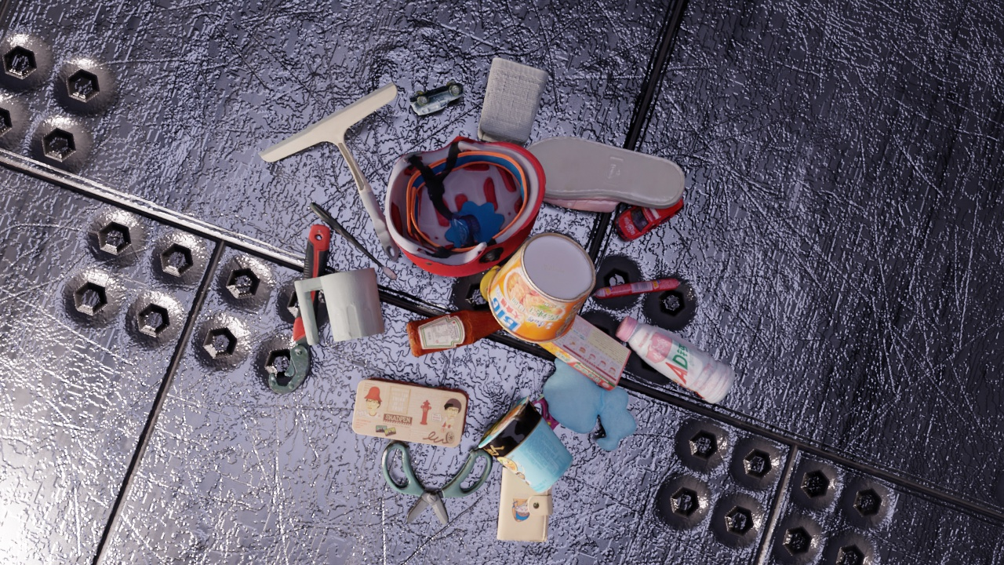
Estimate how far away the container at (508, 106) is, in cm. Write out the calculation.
Opposite edges: (516, 62), (493, 141)
Real size across the view ≈ 13.1 cm
Size in the image = √((516 − 493)² + (141 − 62)²) = 82 px
Focal length ≈ 720 px
Distance = focal length × real size / size in the image = 720 × 13.1 / 82 = 115.0 cm
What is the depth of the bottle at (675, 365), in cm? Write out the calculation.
Opposite edges: (620, 324), (729, 390)
Real size across the view ≈ 20.6 cm
Size in the image = √((729 − 620)² + (390 − 324)²) = 127 px
Distance = focal length × real size / size in the image = 720 × 20.6 / 127 = 116.8 cm
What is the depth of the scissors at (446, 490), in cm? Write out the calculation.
Opposite edges: (381, 467), (492, 467)
Real size across the view ≈ 17.4 cm
Size in the image = 492 − 381 = 111 px
Distance = focal length × real size / size in the image = 720 × 17.4 / 111 = 112.9 cm
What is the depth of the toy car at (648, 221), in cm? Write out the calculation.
Opposite edges: (617, 233), (682, 198)
Real size across the view ≈ 12.1 cm
Size in the image = √((682 − 617)² + (233 − 198)²) = 74 px
Distance = focal length × real size / size in the image = 720 × 12.1 / 74 = 117.7 cm
